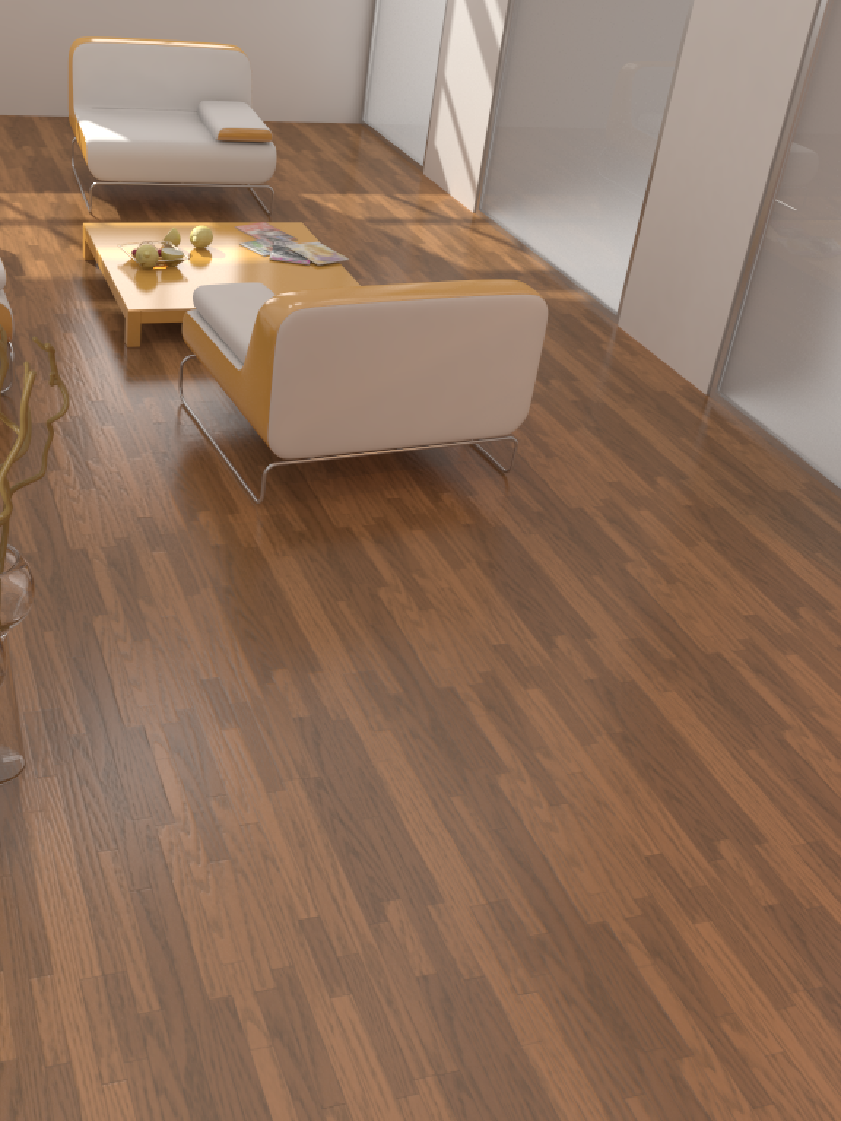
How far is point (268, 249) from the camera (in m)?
5.59
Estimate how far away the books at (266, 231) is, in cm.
573.4
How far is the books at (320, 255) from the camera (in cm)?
555.0
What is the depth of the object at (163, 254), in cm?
526.1
